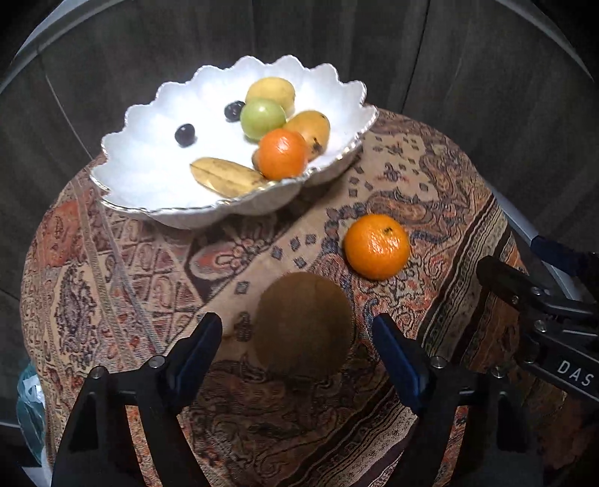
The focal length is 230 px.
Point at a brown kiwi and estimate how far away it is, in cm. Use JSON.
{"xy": [303, 324], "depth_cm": 10.8}
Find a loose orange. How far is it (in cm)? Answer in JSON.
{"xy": [376, 247], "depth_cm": 14.1}
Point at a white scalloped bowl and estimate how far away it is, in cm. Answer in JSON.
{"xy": [150, 184], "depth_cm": 18.8}
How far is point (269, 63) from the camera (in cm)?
40.3
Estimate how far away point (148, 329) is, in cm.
14.6
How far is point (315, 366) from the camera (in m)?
0.106
